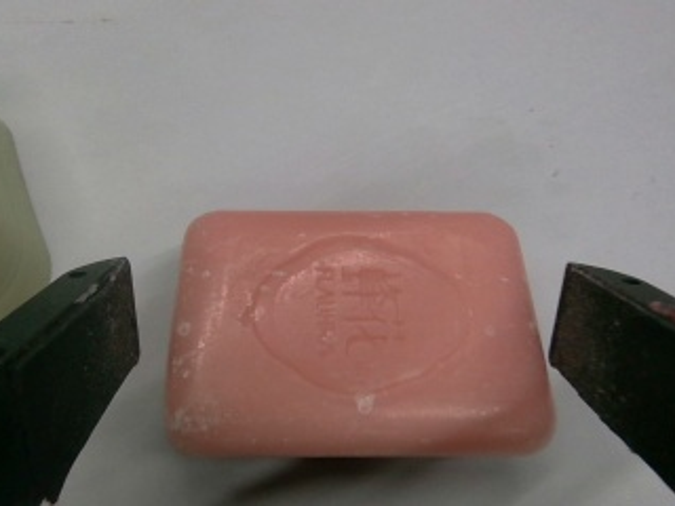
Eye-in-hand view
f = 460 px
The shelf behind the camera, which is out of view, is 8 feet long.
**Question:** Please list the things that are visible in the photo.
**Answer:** Soap bar, pale green object, two dark gripper fingers, whitish surface

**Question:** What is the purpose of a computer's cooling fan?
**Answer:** A cooling fan moves air through the computer to carry heat away from its components.

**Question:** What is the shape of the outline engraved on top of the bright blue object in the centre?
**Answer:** Oval, but the object is pink.

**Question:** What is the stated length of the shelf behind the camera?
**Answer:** The shelf is stated to be 8 feet long.

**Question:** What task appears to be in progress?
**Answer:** Positioning a gripper to grasp an item

**Question:** Quick one: the pink rectangular soap bar @ (357, 334) or the surface at (547, 167), which is farther out from the camera?
**Answer:** surface at (547, 167)

**Question:** How distant is the surface at (490, 435) from the surface at (363, 315), in metres? Roughly is fine. Number only.
**Answer:** 0.03

